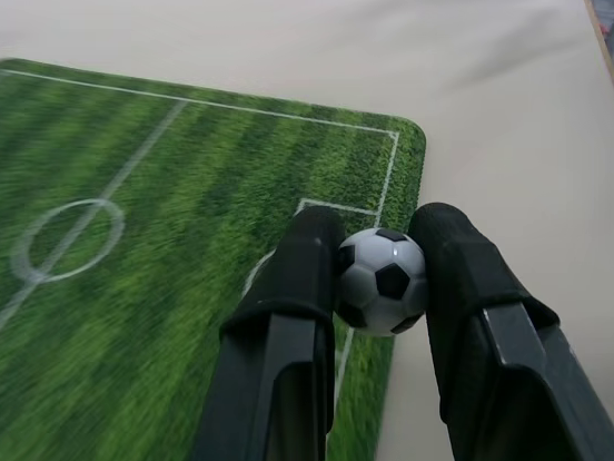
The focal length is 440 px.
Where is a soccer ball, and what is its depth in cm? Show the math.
Position in the image: (383, 293)
Edges: (382, 228), (382, 335)
Span in the image = 335 - 228 = 107 px
Real span ~ 2.1 cm
Distance = focal length * real span / span in the image = 440 * 2.1 / 107 = 8.6 cm
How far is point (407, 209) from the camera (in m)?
0.156
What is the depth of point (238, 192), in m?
0.162
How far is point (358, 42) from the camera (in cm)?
24.6
